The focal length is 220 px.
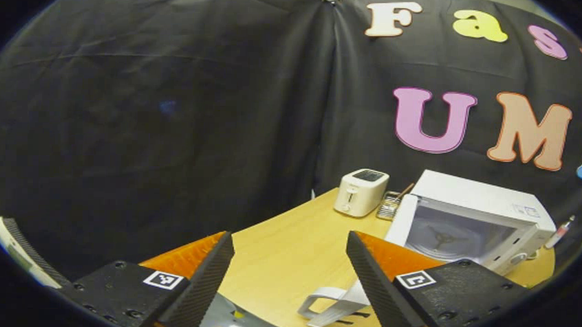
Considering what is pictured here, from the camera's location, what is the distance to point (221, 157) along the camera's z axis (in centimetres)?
70.2

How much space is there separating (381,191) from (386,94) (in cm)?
41.9

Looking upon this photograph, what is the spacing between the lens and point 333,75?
2.932 ft

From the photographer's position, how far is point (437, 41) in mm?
562

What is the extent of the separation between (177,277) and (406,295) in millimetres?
93

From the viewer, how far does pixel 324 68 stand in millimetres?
866

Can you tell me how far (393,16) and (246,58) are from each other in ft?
2.140

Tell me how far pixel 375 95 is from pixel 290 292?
0.803 meters

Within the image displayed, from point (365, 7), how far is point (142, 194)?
1216mm

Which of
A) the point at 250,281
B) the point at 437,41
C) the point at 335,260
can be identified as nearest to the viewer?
the point at 250,281

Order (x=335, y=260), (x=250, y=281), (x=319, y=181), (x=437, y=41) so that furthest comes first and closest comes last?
(x=319, y=181)
(x=437, y=41)
(x=335, y=260)
(x=250, y=281)

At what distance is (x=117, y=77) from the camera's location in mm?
409

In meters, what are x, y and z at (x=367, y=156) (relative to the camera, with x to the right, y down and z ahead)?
(0.309, -0.031, 0.853)

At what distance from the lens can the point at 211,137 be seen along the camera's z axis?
2.167 ft

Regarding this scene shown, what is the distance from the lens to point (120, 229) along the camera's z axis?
501mm

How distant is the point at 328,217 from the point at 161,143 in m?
0.576

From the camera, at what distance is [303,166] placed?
3.163 feet

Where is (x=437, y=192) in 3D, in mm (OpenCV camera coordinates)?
(318, 76, 400)

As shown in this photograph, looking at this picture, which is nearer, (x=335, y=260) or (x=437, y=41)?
(x=335, y=260)

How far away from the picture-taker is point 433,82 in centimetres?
61.7

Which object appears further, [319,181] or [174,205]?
[319,181]

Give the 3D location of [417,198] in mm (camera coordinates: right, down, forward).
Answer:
(248, 82, 377)
